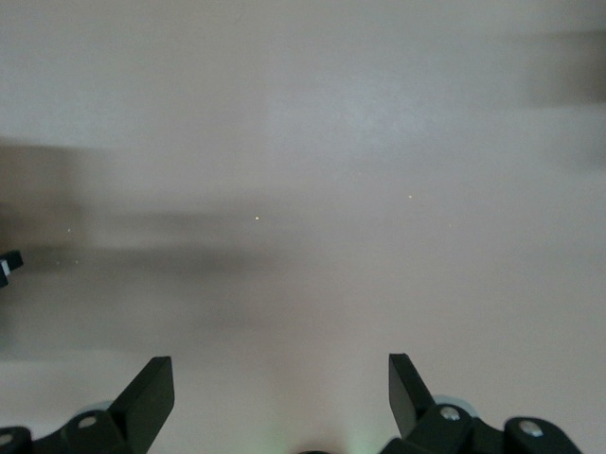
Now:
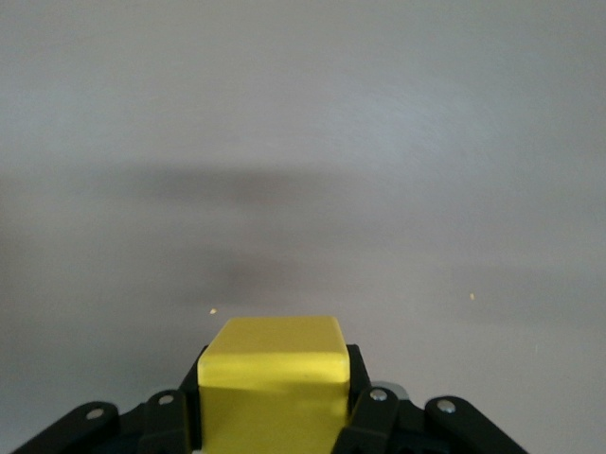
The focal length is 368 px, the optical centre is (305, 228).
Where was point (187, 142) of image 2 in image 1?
[246, 113]
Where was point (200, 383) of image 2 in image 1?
on the gripper
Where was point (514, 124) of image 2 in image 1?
[427, 96]
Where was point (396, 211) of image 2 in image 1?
[366, 148]
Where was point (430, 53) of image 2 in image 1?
[380, 59]
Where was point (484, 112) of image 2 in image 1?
[411, 89]
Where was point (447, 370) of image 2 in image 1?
[401, 242]
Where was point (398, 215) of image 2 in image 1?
[367, 150]
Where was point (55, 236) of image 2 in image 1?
[165, 174]
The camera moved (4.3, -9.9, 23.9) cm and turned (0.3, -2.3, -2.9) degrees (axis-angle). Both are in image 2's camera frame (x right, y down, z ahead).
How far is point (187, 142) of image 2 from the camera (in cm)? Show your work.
In image 1: (246, 113)
Lens distortion: small
Corrected for the turn = (246, 113) rotated by (-0.3, 2.3, 2.9) degrees = (267, 113)
Shift in x = 267 - 187 = 80 px
Pixels from centre = 267 - 305 = -38 px
Depth = (focal length * move right - pixels from centre * move ahead) / shift = (368 * 4.3 - (-38) * 23.9) / 80 = (1582.4 - (-908.2)) / 80 = 2490.6 / 80 = 31.1 cm
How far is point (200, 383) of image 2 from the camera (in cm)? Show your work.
In image 1: it moves with the camera, so can't triangulate
Depth by eye ≈ 12.3 cm
